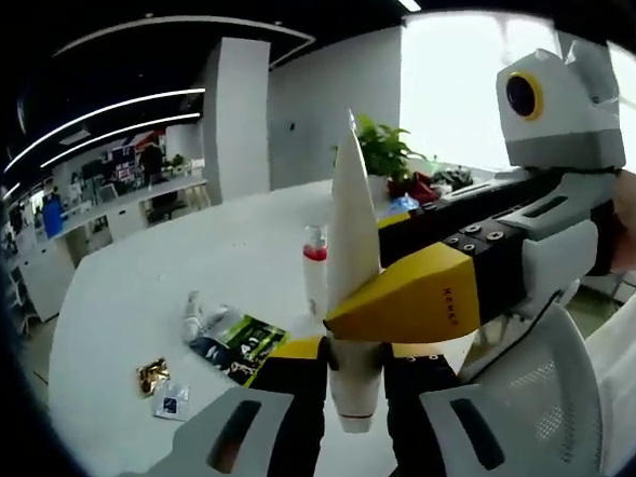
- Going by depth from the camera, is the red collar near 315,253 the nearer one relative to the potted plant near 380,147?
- Yes.
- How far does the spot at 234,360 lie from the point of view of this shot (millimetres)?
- Approximately 284 millimetres.
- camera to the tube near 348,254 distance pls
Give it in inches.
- Somewhere near 3 inches.
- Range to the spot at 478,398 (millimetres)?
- Estimated at 44 millimetres.
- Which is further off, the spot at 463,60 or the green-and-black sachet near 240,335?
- That's the spot at 463,60.
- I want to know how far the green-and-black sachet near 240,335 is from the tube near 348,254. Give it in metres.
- They're about 0.33 metres apart.
